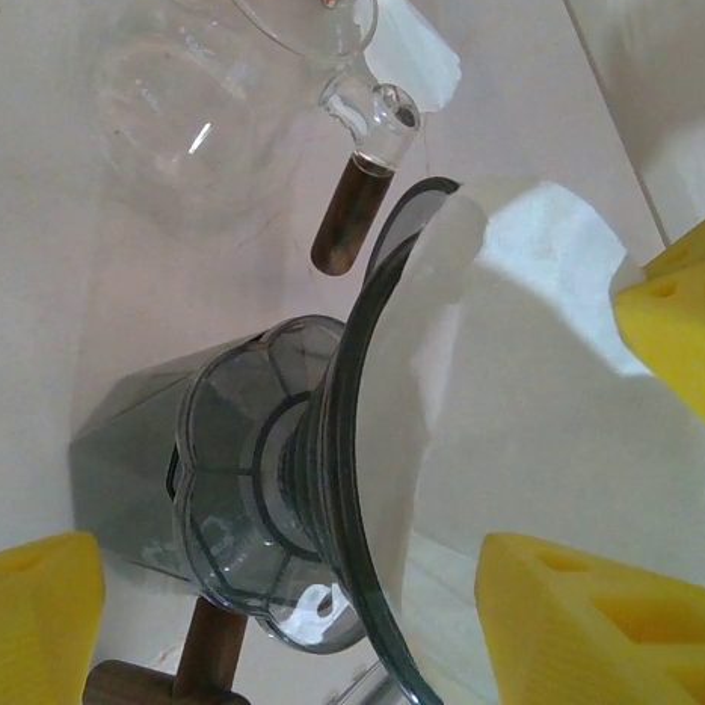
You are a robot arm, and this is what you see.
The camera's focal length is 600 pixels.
left or right the brown handle @ (366,180): Right
